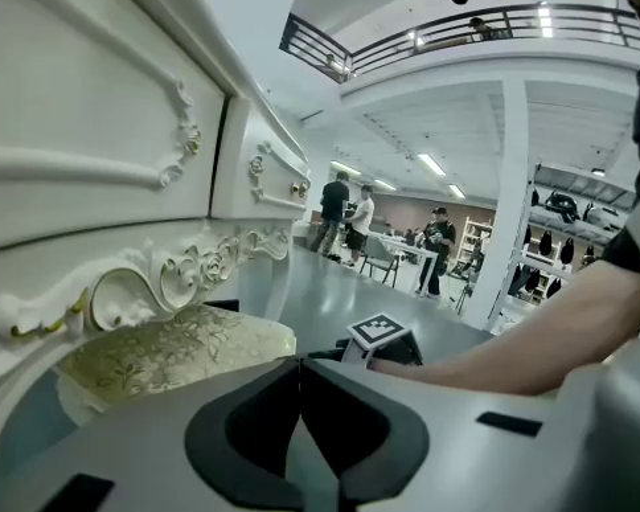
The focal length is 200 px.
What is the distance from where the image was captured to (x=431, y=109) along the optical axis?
2400mm

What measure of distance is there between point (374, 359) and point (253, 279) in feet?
5.231

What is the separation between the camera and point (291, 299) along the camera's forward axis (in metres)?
1.464

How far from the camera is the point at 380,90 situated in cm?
227.4

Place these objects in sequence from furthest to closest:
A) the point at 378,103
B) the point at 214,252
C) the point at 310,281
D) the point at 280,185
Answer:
the point at 378,103, the point at 310,281, the point at 280,185, the point at 214,252

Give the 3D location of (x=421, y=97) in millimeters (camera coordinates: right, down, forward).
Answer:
(1304, -1986, 2036)

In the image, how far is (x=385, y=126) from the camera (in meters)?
3.462

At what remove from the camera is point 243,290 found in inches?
56.11

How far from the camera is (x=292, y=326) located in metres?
1.121

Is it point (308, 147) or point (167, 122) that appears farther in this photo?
point (308, 147)

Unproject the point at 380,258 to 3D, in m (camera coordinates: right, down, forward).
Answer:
(0.836, 0.034, 2.744)

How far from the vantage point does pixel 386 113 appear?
2.931m

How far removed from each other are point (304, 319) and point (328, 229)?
2.507m

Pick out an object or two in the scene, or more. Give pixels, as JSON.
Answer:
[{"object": "balcony railing", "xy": [471, 28]}]

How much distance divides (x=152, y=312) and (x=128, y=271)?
0.042 metres

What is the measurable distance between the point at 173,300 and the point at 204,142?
0.135 meters

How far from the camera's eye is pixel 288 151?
0.313 metres

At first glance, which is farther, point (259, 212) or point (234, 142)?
point (259, 212)
